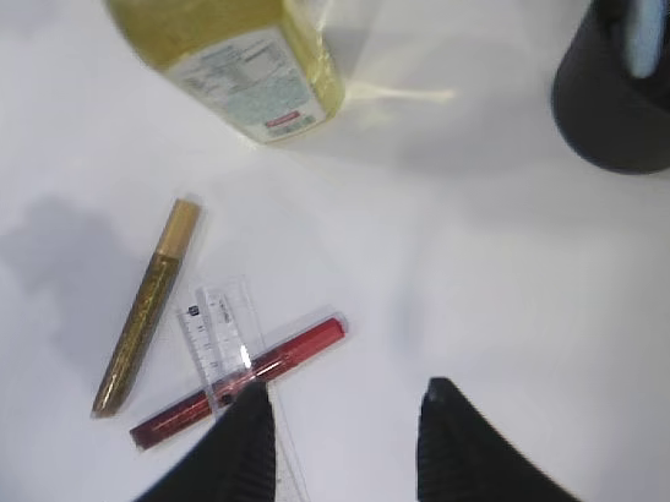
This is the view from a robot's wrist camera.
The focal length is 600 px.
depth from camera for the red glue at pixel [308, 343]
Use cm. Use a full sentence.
In this image, the depth of the red glue at pixel [308, 343] is roughly 31.4 centimetres.
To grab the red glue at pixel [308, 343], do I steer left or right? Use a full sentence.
Relative to my fingers, the red glue at pixel [308, 343] is on my left.
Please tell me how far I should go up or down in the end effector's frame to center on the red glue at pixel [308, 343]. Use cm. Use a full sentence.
The up/down offset of the red glue at pixel [308, 343] from the tool axis, in the tool frame, is 9.1 centimetres down.
